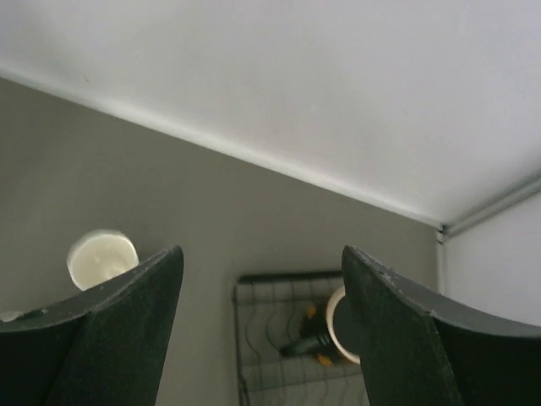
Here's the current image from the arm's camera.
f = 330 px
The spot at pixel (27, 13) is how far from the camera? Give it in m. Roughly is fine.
I'd estimate 0.55 m.
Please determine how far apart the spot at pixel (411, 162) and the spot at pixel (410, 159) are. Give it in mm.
It comes to 9 mm.
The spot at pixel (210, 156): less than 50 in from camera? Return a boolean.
True
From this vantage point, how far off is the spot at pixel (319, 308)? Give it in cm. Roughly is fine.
Estimated at 50 cm.
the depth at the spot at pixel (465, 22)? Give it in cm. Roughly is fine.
I'd estimate 42 cm.
